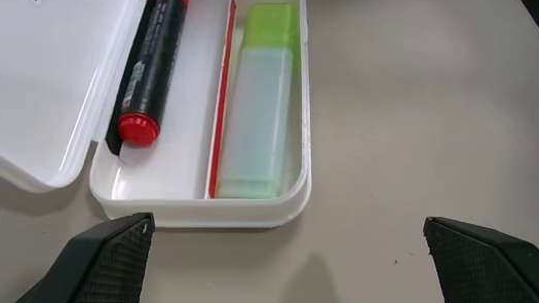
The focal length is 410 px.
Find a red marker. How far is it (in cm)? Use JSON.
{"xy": [145, 55], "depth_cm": 19.4}
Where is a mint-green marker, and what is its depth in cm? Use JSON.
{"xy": [262, 103], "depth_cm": 18.0}
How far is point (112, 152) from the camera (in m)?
0.177
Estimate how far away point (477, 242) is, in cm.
8.0
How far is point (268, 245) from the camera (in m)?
0.155
